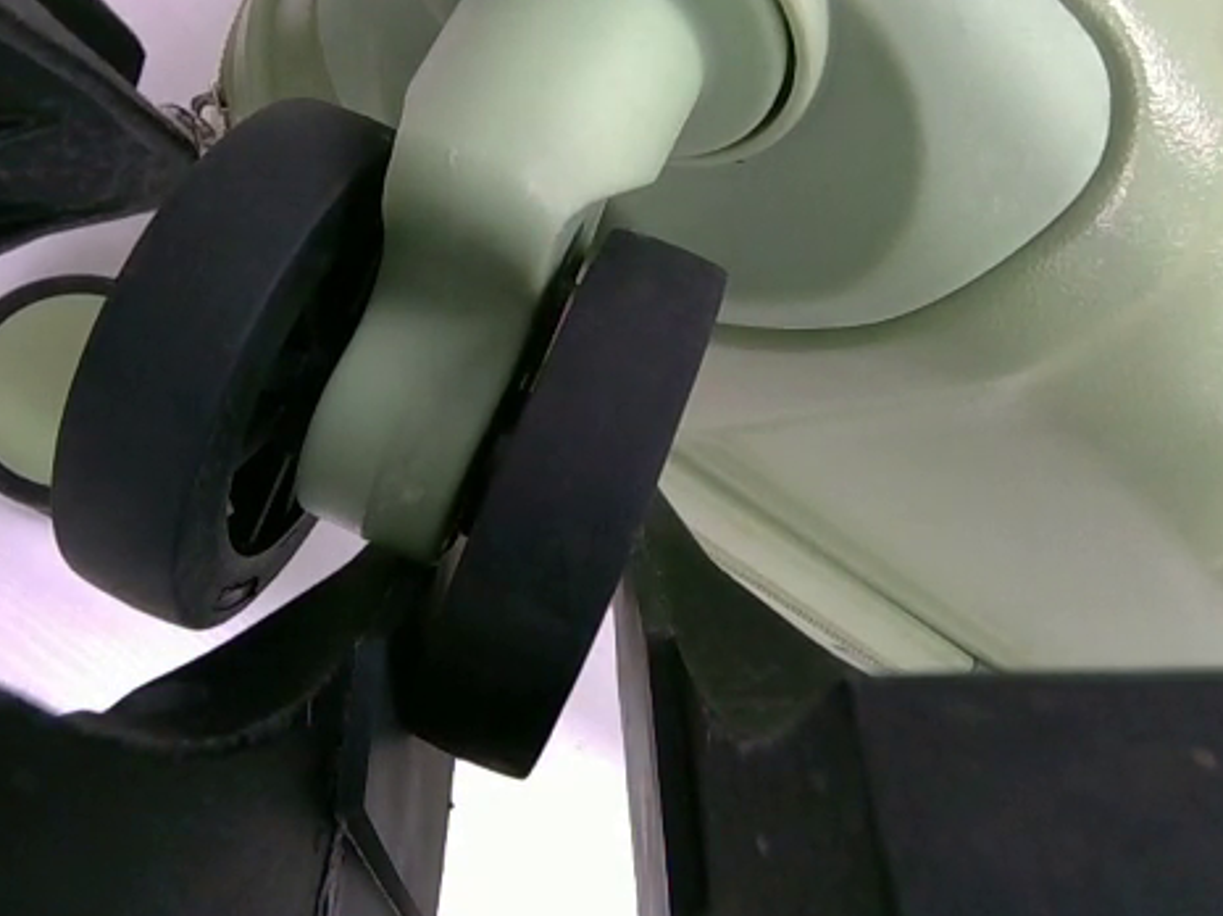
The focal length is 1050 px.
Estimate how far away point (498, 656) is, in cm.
9.7
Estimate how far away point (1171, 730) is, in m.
0.033
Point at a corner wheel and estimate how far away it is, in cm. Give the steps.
Location: (522, 509)
Opposite edges: (441, 746), (687, 254)
Size in the image = √((687 - 441)² + (746 - 254)²) = 550 px
True size ≈ 5.5 cm
Depth = focal length · true size / size in the image = 1050 · 5.5 / 550 = 10.5 cm
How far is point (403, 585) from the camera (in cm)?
10.3
